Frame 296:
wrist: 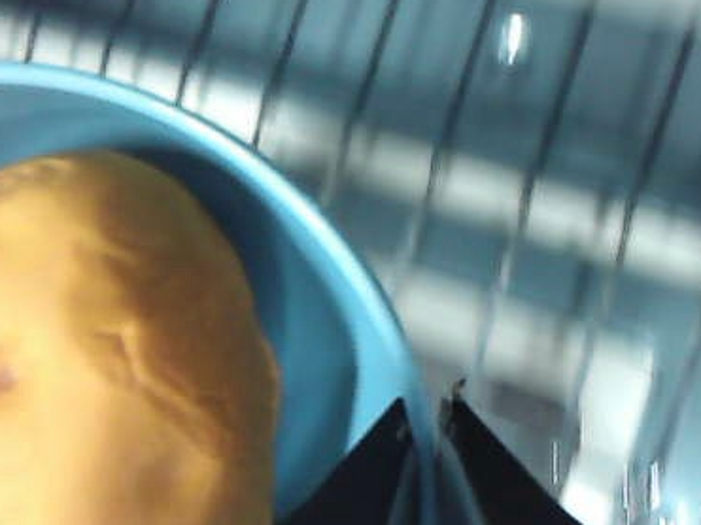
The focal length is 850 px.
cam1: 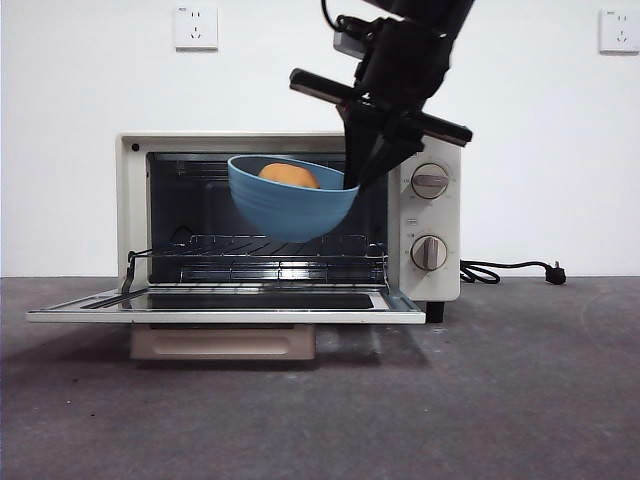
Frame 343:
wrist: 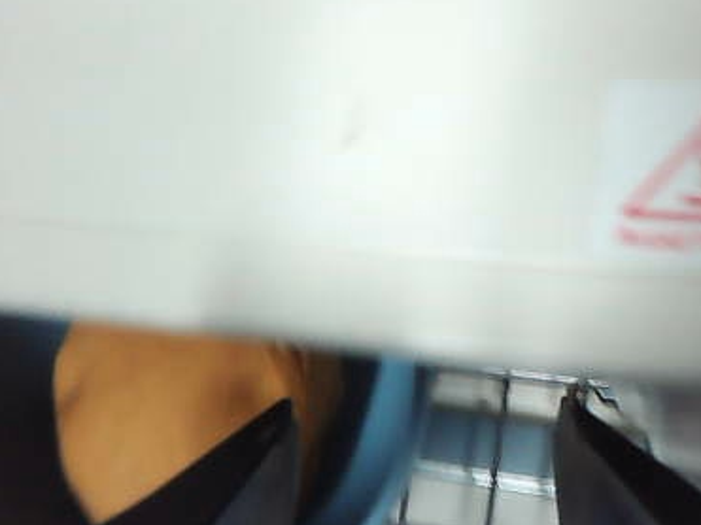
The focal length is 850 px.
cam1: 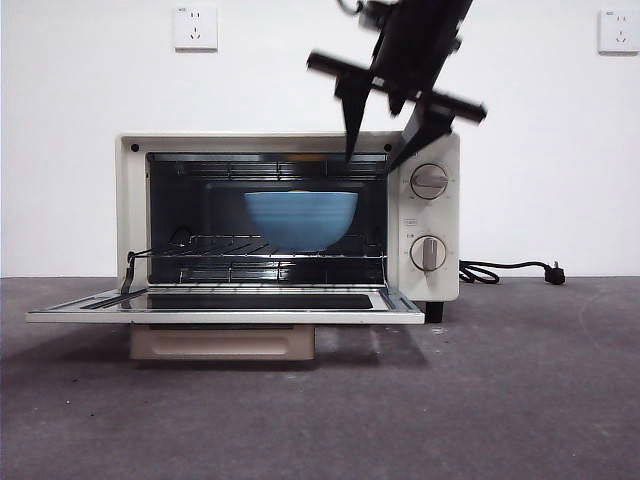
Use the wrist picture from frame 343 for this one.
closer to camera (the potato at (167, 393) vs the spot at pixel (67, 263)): spot at pixel (67, 263)
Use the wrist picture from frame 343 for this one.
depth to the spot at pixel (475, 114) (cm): 10.5
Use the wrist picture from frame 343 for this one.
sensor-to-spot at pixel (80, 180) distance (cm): 12.3
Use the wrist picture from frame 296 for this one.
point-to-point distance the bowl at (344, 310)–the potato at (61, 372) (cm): 4.6
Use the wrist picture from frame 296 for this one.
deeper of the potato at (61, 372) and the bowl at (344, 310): bowl
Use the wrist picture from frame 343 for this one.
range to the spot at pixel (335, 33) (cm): 11.5
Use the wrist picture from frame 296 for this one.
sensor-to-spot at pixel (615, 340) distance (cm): 25.1
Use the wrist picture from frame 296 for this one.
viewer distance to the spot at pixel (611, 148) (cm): 25.3
